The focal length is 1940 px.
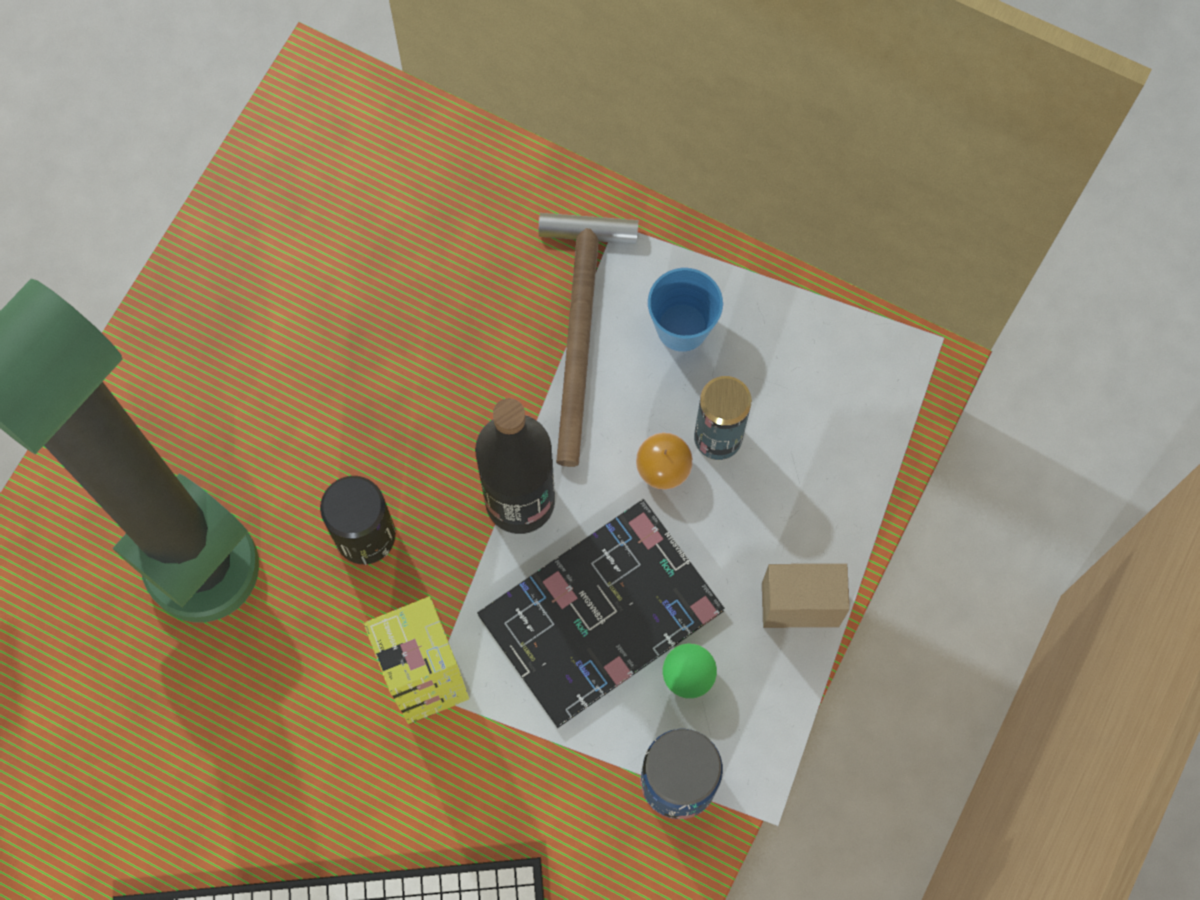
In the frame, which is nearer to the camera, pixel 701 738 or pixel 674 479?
pixel 701 738

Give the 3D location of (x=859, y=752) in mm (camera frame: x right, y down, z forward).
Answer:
(368, 429, 2746)

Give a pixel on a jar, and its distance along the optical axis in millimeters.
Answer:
(681, 773), 1894 millimeters

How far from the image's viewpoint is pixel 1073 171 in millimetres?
2094

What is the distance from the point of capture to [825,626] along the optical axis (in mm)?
2045

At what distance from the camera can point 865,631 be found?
2.80m

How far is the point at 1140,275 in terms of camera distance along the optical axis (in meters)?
2.96

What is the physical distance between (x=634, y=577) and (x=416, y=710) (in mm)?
271

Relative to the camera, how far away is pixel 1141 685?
6.134ft

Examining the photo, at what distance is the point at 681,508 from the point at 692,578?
3.26 inches

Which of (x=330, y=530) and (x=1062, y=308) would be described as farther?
(x=1062, y=308)

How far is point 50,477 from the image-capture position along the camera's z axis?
209.6cm

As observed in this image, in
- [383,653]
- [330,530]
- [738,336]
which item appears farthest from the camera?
[738,336]

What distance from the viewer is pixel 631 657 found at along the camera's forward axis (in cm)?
202.5

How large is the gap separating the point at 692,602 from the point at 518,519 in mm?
204

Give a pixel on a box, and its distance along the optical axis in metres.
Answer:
(805, 595), 1.970 metres

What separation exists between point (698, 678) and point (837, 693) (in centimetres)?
83.3

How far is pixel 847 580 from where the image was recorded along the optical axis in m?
1.98

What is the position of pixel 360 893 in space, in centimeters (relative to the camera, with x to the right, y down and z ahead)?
(-24.1, 44.7, 195.2)
